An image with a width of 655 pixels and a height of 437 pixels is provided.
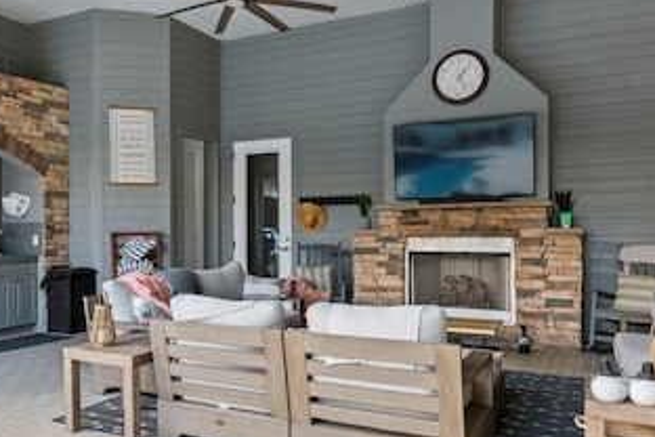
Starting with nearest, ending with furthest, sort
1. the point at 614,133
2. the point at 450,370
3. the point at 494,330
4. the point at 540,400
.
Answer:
the point at 450,370
the point at 540,400
the point at 494,330
the point at 614,133

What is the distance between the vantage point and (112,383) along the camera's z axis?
14.0 feet

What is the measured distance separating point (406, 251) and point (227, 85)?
3.62 m

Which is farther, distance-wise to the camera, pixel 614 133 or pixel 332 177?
pixel 332 177

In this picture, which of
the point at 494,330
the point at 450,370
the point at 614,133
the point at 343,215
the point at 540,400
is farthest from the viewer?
the point at 343,215

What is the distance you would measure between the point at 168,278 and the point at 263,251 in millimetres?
3200

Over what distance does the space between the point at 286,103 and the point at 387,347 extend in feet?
19.4

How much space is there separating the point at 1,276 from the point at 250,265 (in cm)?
325

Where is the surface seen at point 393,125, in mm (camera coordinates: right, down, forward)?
(719, -1055, 7057)

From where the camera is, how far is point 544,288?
251 inches

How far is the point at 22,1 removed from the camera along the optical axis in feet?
22.5

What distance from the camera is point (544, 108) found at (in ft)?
21.4

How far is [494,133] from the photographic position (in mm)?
6595

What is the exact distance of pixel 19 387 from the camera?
444 centimetres

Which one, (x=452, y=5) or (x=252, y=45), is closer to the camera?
(x=452, y=5)

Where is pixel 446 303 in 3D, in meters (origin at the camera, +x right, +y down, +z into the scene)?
(1.30, 0.96, 6.97)

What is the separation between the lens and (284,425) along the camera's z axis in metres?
3.02

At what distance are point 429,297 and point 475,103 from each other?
219cm

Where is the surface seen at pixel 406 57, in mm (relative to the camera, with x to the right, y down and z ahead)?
(923, -1951, 7609)

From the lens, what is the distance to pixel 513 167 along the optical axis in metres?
6.54

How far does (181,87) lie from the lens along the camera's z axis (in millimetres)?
7750

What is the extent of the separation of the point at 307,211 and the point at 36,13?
417cm

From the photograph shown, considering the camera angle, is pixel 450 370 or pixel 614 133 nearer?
pixel 450 370
